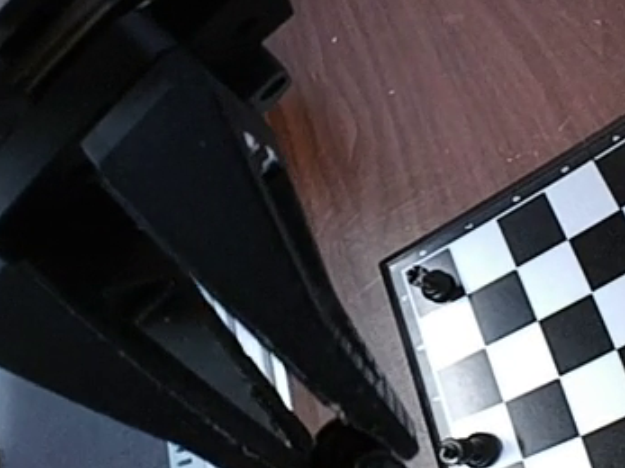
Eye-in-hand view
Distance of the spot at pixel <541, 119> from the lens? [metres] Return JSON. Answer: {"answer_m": 0.344}
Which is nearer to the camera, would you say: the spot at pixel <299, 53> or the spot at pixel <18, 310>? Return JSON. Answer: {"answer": "spot at pixel <18, 310>"}
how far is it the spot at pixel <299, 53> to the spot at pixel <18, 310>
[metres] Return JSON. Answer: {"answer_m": 0.450}
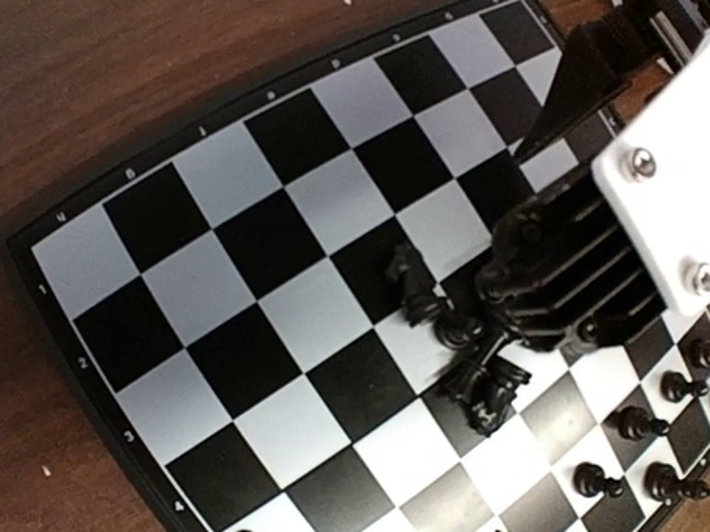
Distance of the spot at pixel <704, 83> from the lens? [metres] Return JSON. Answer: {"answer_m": 0.093}
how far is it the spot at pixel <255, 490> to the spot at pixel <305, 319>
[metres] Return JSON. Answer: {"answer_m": 0.067}
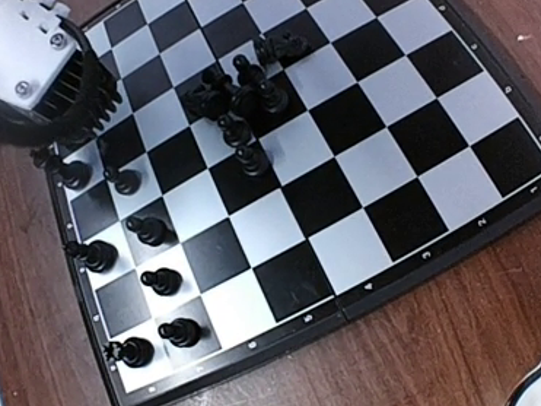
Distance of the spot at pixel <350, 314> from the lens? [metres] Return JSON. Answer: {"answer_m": 0.234}
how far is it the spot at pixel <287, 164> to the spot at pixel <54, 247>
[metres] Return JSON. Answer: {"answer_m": 0.174}
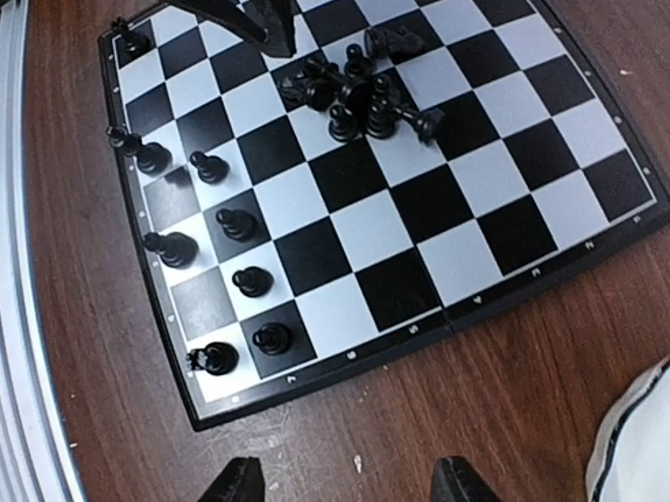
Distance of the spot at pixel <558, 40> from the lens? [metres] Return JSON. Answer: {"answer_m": 0.224}
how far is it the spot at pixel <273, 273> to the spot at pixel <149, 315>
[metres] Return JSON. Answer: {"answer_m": 0.087}
